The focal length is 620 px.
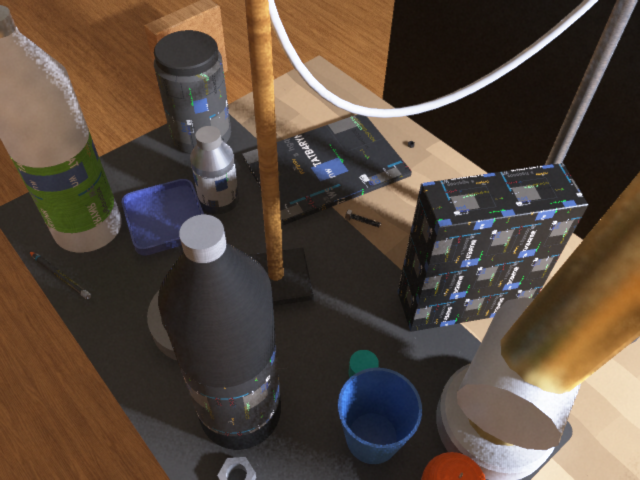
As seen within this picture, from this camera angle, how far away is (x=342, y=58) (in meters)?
2.23

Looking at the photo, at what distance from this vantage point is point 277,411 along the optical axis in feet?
2.10

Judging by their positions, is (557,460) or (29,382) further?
(29,382)

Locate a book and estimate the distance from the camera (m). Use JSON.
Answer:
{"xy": [331, 166], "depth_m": 0.876}

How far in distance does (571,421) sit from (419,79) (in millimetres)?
718

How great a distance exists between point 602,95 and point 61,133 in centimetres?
73.1

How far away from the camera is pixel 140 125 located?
2.00 metres

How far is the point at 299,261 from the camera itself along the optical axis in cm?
77.1

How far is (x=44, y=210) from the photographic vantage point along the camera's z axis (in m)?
0.73

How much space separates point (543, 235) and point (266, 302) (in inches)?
12.01

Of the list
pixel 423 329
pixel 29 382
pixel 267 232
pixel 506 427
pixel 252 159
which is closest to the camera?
pixel 506 427

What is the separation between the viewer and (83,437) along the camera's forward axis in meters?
1.39

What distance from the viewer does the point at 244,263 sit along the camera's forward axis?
461 mm

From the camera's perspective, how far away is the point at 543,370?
1.591 ft

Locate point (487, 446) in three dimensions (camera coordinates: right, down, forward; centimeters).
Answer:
(16.6, 20.4, 61.5)

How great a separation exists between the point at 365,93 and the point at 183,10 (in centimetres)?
118.7

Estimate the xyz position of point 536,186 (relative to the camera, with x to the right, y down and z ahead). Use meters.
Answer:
(0.211, -0.052, 0.605)

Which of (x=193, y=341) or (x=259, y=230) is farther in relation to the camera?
(x=259, y=230)
